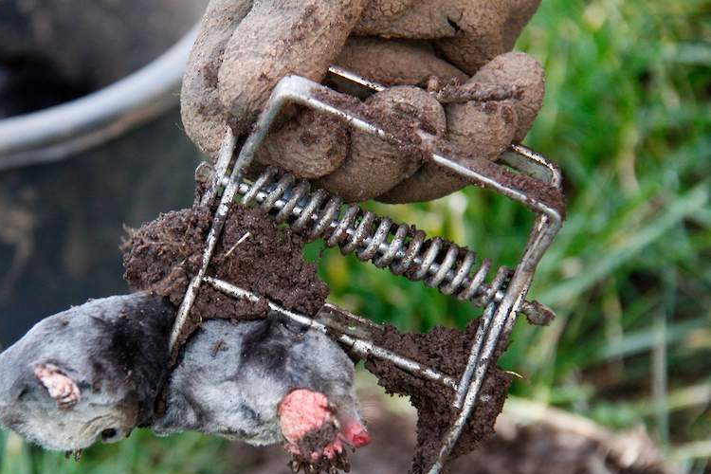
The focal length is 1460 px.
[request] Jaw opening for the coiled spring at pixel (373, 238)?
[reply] approx. 1.4 cm
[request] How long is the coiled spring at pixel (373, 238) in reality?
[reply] approx. 9.0 cm
